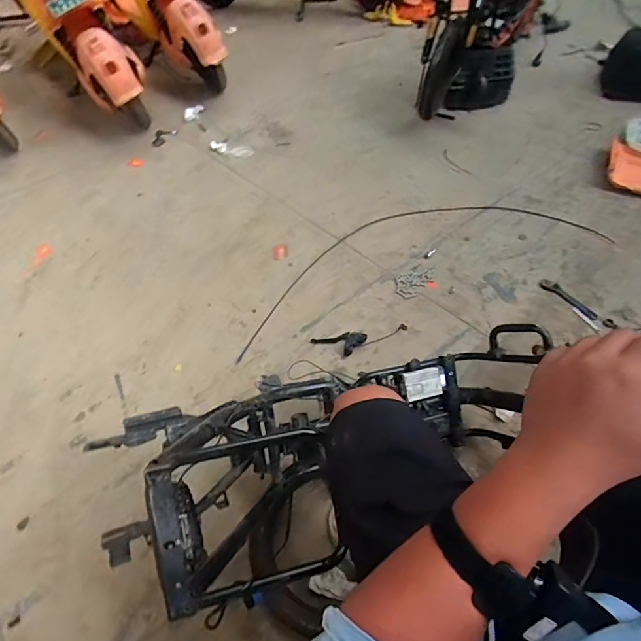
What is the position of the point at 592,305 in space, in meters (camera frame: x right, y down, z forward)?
(0.868, -0.049, 1.344)

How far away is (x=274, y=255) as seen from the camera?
4.979 ft

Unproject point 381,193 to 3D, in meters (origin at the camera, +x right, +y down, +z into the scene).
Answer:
(0.247, -0.517, 1.722)

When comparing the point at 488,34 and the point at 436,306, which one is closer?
the point at 436,306

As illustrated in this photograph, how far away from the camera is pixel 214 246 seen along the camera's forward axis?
1.555 metres

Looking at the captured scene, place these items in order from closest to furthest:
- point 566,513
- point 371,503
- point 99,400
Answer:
point 566,513 → point 371,503 → point 99,400

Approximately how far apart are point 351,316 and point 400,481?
34.34 inches

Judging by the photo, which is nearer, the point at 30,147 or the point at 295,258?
the point at 295,258

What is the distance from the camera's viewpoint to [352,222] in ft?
5.358

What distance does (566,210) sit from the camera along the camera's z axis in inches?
64.66

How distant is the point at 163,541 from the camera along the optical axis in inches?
22.76

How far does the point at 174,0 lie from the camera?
1866 millimetres

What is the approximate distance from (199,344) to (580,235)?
1408 mm

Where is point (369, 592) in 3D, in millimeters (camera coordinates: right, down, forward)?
(37, 202, 312)

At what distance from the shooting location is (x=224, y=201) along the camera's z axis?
161.4cm

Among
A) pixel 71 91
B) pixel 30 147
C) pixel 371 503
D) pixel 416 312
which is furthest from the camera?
pixel 71 91

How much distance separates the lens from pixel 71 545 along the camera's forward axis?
0.991 metres

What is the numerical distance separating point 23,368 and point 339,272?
103.4 cm

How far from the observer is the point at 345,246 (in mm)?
1541

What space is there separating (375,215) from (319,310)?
1.665ft

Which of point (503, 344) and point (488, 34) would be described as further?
point (488, 34)

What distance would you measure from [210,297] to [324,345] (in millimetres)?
434

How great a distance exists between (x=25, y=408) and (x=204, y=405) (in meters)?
0.514
